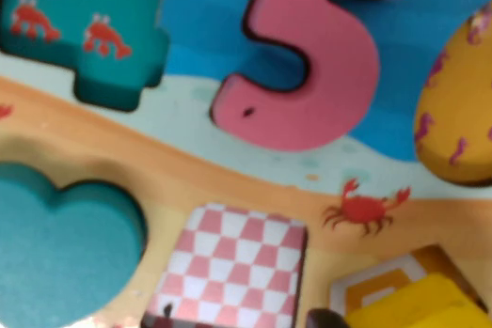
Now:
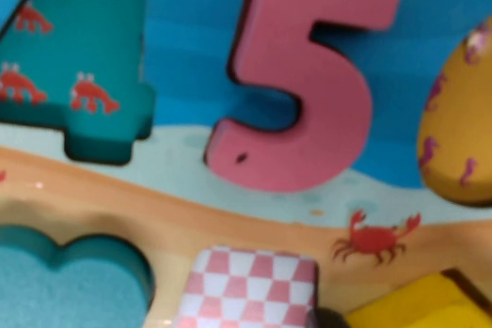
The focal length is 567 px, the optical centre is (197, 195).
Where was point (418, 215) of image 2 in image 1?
[408, 189]
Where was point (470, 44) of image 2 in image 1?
[474, 25]
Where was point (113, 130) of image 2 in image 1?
[123, 76]
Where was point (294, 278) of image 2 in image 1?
[283, 244]
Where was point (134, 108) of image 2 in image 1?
[145, 56]
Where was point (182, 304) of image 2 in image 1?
[171, 260]
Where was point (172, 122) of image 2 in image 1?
[183, 72]
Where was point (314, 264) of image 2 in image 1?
[304, 231]
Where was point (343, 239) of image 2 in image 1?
[335, 206]
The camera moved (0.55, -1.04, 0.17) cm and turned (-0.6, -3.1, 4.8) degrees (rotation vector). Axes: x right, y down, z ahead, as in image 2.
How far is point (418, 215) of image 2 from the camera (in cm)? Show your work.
Same point in image 1: (408, 189)
Lens distortion: small
Without the rotation = (408, 189) rotated by (0.6, 3.1, -4.8) degrees = (442, 164)
Parallax in y = 164 - 215 = -51 px
Pixels from centre = 164 - 195 = -31 px
Depth = (focal length · move down - pixels from centre · move ahead) / parallax = (567 · (-1.04) - (-31) · 0.17) / (-51) = (-589.68 - (-5.27)) / (-51) = -584.41 / (-51) = 11.5 cm
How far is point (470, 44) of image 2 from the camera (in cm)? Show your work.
Same point in image 1: (474, 25)
Lens distortion: small
Without the rotation = (474, 25) rotated by (0.6, 3.1, -4.8) degrees = (498, -11)
Parallax in y = -11 - 44 = -55 px
Pixels from centre = -11 - 195 = -206 px
Depth = (focal length · move down - pixels from centre · move ahead) / parallax = (567 · (-1.04) - (-206) · 0.17) / (-55) = (-589.68 - (-35.02)) / (-55) = -554.66 / (-55) = 10.1 cm
